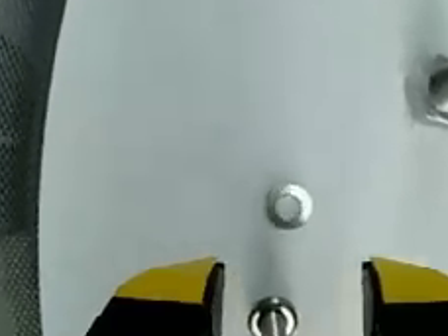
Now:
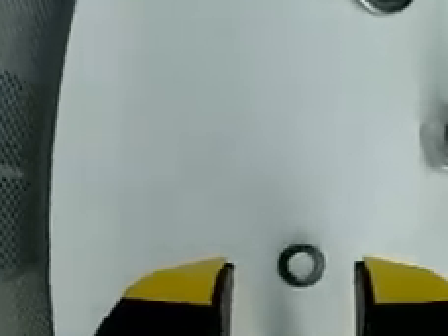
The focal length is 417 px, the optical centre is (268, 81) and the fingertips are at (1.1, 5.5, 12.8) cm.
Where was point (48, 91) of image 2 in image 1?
[42, 57]
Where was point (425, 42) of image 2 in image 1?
[413, 0]
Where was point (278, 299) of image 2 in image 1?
[264, 242]
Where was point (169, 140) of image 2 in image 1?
[163, 93]
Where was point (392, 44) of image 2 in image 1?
[381, 1]
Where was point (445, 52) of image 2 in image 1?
[432, 10]
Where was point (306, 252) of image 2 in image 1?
[292, 193]
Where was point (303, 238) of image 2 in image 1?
[289, 179]
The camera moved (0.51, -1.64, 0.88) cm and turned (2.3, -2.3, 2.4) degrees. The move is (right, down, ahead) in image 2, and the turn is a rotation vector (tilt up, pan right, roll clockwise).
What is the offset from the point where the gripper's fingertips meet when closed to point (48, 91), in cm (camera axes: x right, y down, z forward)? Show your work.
Same point in image 1: (42, 57)
Lens distortion: too large to triangulate
Depth ≈ 21.4 cm
Right of the camera ≈ -12.6 cm
Down from the camera ≈ 0.5 cm
Offset = (right, down, depth) - fingertips = (-12.6, 0.5, 21.4) - (1.1, 5.5, 12.8) = (-13.7, -5.0, 8.6) cm
Would the fingertips close on that exact spot? no
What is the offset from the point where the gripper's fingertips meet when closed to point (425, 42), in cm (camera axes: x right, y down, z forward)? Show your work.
Same point in image 1: (413, 0)
Lens distortion: too large to triangulate
Depth ≈ 19.0 cm
Right of the camera ≈ 7.5 cm
Down from the camera ≈ -1.9 cm
Offset = (right, down, depth) - fingertips = (7.5, -1.9, 19.0) - (1.1, 5.5, 12.8) = (6.4, -7.4, 6.2) cm
Would the fingertips close on that exact spot? no
